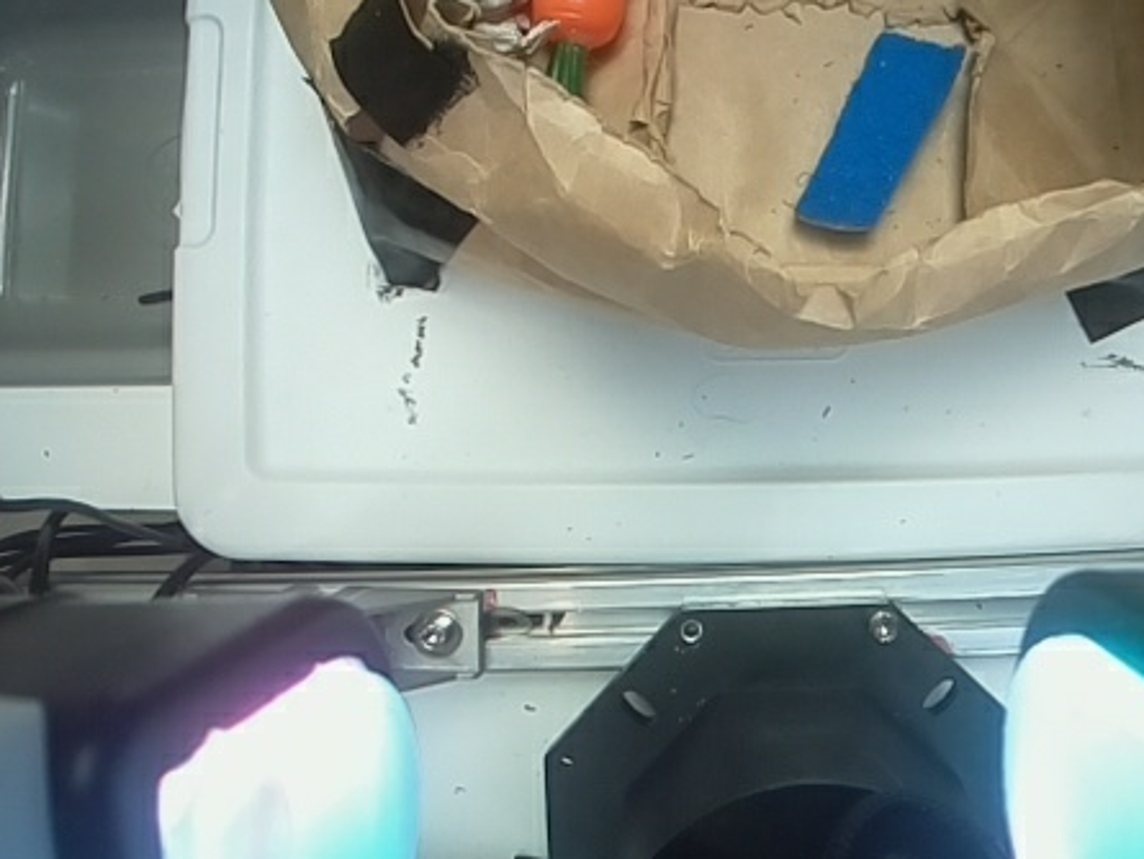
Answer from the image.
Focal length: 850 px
If the grey sink at (26, 163) is the target, which direction of camera turn would correct the aim, left or right?
left
If I add a logo on one half, which half keeps it off the blue sponge, left or right?
left
